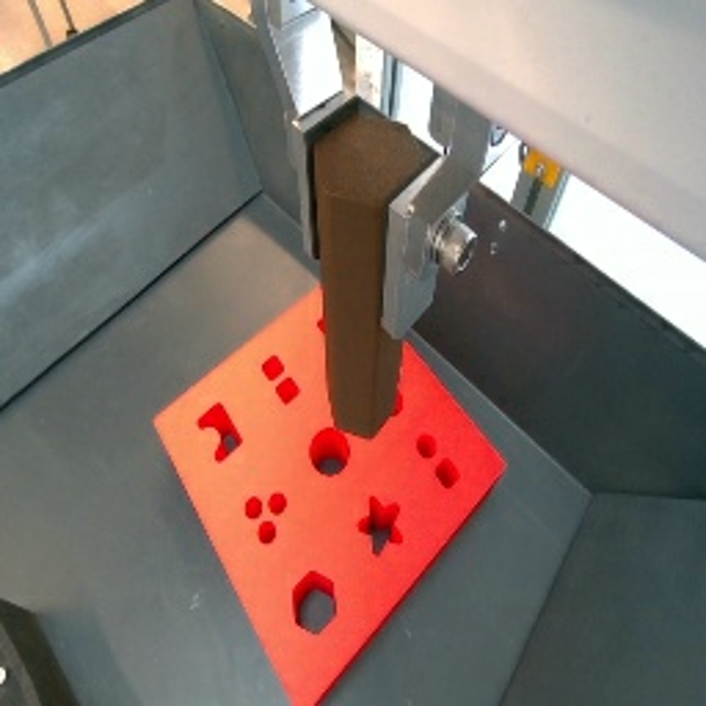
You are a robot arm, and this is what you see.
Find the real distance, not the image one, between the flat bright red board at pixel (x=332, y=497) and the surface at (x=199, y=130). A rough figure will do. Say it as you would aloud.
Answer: forty centimetres
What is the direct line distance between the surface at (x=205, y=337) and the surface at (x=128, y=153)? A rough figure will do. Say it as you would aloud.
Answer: nineteen centimetres
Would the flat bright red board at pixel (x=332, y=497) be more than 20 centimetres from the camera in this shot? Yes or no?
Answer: yes
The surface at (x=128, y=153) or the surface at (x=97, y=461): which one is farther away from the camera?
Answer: the surface at (x=128, y=153)
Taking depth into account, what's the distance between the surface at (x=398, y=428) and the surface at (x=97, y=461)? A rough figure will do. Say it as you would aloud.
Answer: thirty centimetres
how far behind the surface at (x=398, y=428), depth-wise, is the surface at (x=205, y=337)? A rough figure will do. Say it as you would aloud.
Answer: ten centimetres
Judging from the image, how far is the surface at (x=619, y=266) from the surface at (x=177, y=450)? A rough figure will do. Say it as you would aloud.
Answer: sixty-two centimetres
